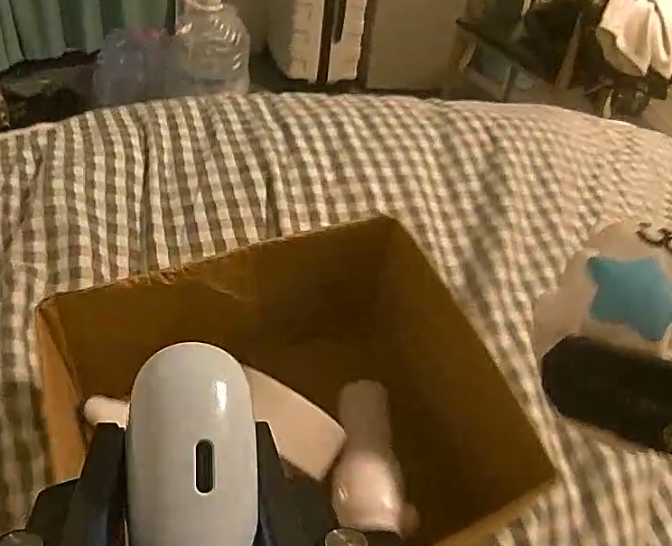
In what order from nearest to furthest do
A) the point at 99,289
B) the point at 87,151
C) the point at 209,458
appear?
1. the point at 209,458
2. the point at 99,289
3. the point at 87,151

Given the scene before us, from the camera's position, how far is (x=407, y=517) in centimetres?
28.4

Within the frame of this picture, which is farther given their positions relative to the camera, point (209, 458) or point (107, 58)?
point (107, 58)

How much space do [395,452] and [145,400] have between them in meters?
0.26

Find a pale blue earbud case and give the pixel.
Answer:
[193,476]

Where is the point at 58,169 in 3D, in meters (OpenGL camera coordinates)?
(-0.242, 0.096, -0.443)

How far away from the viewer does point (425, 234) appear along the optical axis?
1.551ft

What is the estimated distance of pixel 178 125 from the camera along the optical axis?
520 mm

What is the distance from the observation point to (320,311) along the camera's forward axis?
0.36m

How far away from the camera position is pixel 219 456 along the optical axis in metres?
0.09

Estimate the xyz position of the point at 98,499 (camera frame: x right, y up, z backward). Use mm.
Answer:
(-39, -39, -82)

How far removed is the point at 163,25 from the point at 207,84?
66.0 cm

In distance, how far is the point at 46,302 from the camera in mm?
254

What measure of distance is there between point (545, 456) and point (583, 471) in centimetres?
13.0

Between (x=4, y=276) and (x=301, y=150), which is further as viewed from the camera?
(x=301, y=150)

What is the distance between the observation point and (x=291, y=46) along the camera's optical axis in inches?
73.98

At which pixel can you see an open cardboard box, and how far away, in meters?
[453, 332], 0.301 meters

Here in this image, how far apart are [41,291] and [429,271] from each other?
0.26 meters

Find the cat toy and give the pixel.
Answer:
(639,300)

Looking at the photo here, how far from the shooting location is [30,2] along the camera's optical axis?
1740mm
